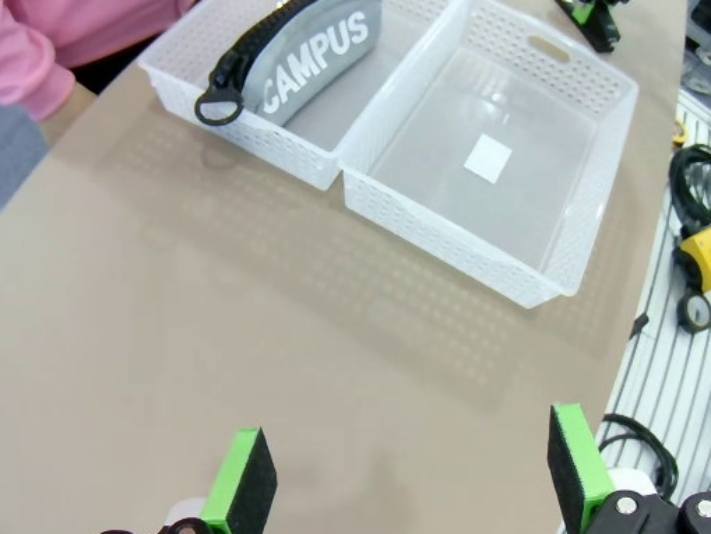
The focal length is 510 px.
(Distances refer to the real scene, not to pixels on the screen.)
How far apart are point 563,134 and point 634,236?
137 millimetres

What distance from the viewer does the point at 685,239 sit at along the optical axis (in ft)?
2.094

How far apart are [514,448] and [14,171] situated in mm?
1712

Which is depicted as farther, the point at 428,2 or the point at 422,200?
the point at 428,2

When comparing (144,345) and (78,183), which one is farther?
(78,183)

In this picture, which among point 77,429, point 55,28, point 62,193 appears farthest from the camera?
point 55,28

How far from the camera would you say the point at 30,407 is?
14.16 inches

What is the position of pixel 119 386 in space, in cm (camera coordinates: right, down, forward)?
(-19.4, 9.6, 37.7)

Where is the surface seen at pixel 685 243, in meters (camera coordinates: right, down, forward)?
(0.467, -0.038, 0.614)

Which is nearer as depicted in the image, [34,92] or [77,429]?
[77,429]

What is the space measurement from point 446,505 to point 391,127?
341 mm

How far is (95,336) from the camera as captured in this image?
39.0 centimetres

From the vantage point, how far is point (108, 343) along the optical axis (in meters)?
0.389

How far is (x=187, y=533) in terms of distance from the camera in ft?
0.304

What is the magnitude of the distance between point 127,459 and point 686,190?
812 mm

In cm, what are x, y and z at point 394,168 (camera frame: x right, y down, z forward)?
(3.7, -9.4, 47.6)

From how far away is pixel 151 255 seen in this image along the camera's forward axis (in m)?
0.422

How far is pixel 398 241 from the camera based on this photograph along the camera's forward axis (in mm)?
450

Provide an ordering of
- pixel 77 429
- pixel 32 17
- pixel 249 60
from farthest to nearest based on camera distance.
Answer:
pixel 32 17 > pixel 249 60 > pixel 77 429

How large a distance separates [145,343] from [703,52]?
9.201 ft

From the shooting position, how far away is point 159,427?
1.209ft

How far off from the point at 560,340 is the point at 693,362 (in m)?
0.327

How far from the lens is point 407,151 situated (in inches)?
19.08
